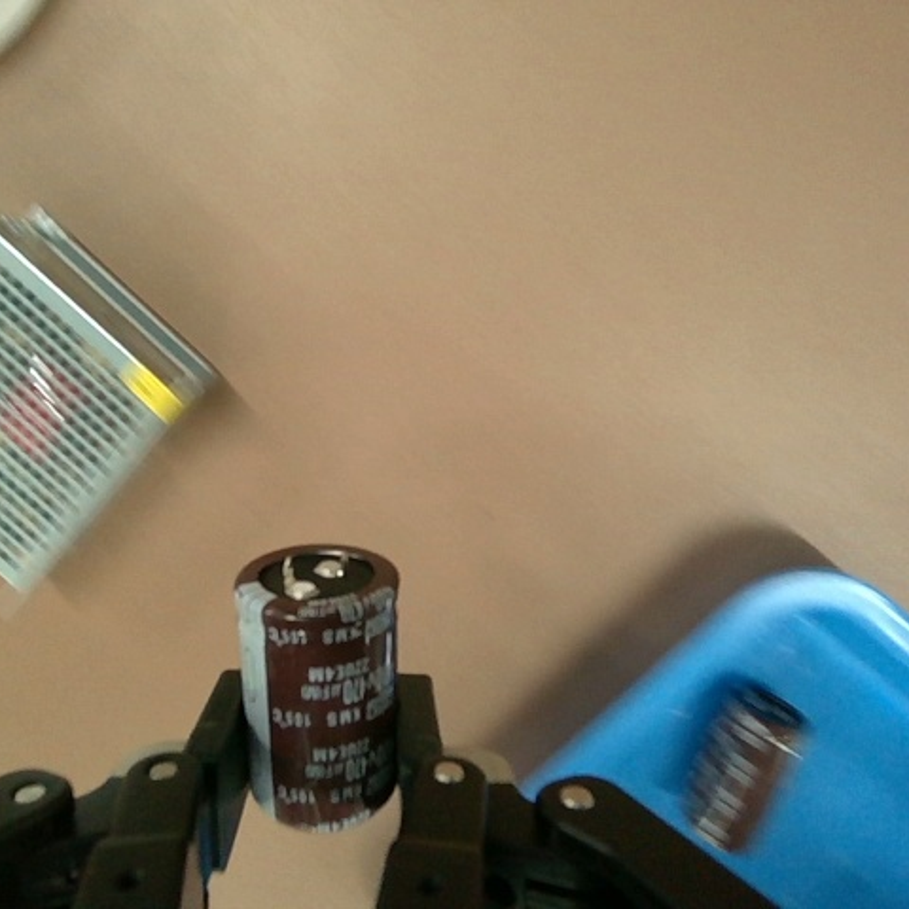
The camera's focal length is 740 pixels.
Side to side, the width of the dark brown capacitor is about 2.8 cm.
The length of the dark brown capacitor is about 5.3 cm.
Comparing the dark brown capacitor with the blue tray, the nearer to the camera is the dark brown capacitor.
Going straight from the blue tray near (875, 663) to the dark brown capacitor near (319, 671) covers 27.6 cm.
